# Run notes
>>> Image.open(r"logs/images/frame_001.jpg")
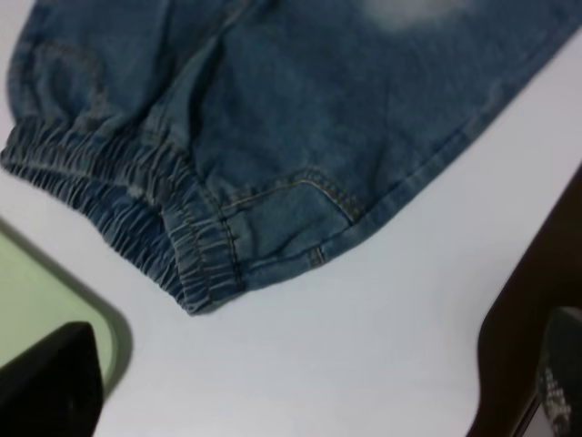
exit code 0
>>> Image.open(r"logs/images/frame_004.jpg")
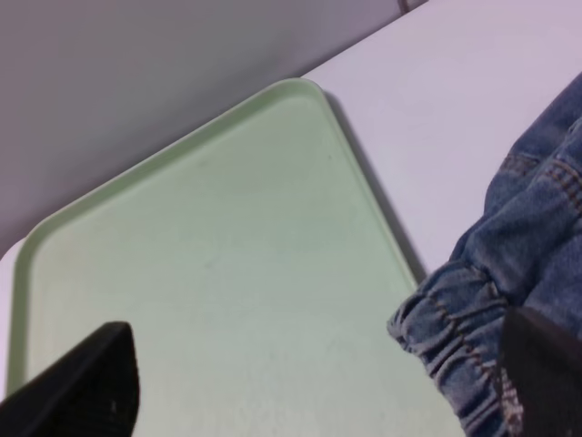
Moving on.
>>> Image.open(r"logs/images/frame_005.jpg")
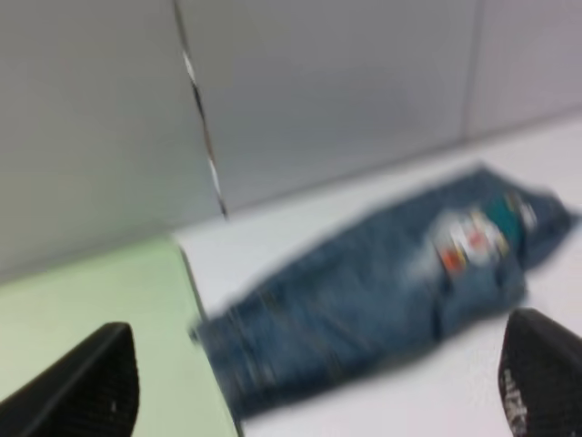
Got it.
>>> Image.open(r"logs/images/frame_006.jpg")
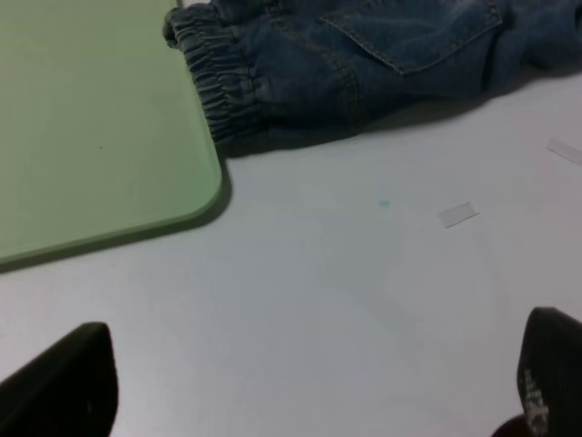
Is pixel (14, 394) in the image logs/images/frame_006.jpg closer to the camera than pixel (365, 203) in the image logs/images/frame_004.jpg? yes
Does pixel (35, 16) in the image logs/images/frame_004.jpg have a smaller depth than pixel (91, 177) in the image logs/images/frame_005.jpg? yes
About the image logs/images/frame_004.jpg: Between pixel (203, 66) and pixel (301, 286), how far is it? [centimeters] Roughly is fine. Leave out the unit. 20
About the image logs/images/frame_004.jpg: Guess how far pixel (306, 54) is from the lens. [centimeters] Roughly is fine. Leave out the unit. 45
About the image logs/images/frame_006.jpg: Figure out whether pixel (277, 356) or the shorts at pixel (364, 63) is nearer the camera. pixel (277, 356)
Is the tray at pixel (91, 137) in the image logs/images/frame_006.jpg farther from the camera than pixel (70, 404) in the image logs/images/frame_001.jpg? yes
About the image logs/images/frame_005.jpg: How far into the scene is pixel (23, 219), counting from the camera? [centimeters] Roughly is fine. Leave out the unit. 63
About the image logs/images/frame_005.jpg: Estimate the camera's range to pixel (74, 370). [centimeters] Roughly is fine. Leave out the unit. 10
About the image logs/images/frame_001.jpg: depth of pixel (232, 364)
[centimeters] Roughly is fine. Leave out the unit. 35
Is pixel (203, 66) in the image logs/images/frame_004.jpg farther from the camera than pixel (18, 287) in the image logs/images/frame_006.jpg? yes
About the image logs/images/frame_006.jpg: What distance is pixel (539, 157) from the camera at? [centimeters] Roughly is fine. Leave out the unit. 37
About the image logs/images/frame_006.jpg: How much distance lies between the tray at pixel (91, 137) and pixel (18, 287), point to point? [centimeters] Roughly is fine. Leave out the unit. 11
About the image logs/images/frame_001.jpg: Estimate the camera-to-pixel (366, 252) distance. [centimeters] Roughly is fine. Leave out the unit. 36
